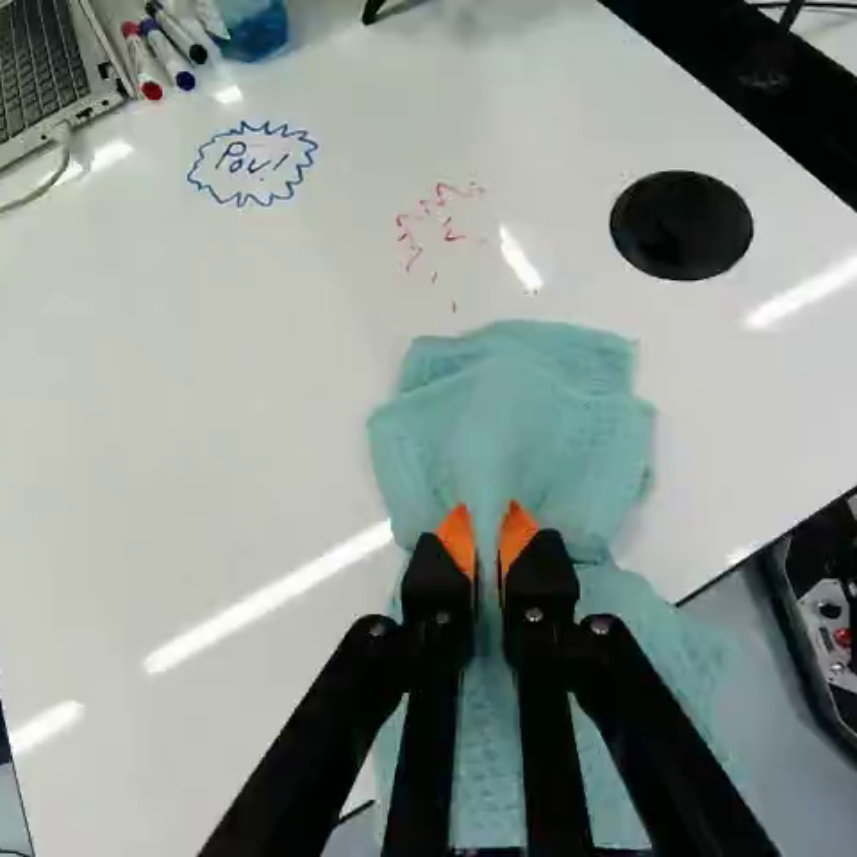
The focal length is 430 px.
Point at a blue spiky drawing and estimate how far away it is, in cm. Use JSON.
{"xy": [252, 165], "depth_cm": 33.9}
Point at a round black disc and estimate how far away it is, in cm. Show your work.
Pixel: (679, 224)
Opposite edges: (609, 225), (752, 225)
Span in the image = 752 − 609 = 143 px
Real span ≈ 9.1 cm
Depth = focal length × real span / span in the image = 430 × 9.1 / 143 = 27.4 cm
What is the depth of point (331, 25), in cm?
38.4
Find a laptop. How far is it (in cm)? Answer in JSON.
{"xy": [29, 72], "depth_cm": 39.5}
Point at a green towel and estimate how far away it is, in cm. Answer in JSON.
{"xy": [520, 402], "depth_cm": 21.7}
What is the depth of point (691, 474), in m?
0.231
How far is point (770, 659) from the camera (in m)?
0.840
